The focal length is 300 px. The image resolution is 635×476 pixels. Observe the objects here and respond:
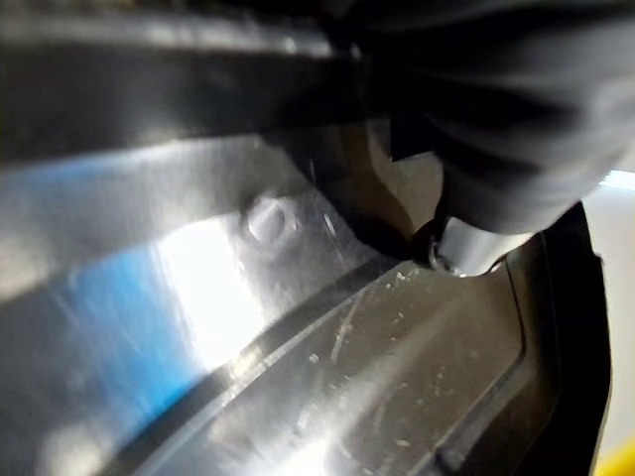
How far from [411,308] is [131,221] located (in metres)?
0.086

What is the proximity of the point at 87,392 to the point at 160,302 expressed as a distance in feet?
0.073

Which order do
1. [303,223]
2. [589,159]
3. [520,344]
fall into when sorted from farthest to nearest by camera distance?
[520,344]
[303,223]
[589,159]

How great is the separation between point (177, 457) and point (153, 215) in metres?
0.063

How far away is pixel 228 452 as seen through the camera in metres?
0.075

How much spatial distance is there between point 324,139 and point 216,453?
0.105 m

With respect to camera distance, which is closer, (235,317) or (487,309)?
(235,317)

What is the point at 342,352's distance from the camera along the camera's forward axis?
6.9 centimetres

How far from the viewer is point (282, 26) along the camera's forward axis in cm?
7.6

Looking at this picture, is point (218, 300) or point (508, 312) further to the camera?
point (508, 312)

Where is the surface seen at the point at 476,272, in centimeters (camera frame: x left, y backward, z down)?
(-4.5, -9.1, 0.8)

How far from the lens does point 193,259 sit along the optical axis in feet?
0.243

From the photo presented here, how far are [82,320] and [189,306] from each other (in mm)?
23

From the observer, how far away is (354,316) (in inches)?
2.77

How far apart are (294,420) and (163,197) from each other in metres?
0.074

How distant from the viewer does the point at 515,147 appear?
6.1cm

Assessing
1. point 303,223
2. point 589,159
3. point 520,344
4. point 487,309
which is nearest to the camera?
point 589,159

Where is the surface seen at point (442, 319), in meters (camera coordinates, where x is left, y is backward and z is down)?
(-0.044, -0.114, 0.028)

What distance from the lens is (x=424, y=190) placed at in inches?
4.24

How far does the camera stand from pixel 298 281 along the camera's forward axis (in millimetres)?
76

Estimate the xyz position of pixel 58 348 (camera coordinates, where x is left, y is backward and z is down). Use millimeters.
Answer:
(59, -65, 22)

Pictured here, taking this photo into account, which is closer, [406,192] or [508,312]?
[406,192]

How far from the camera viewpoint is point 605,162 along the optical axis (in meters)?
0.065
